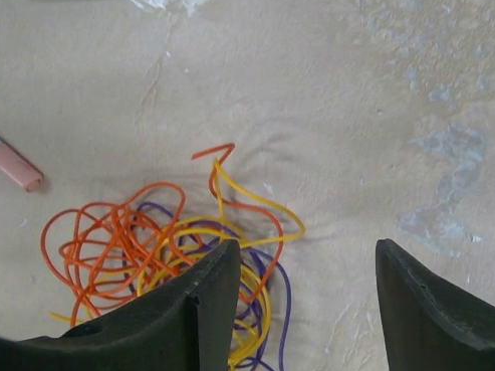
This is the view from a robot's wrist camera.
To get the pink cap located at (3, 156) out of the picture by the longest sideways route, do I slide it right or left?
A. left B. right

B

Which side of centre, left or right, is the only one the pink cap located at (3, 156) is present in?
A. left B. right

A

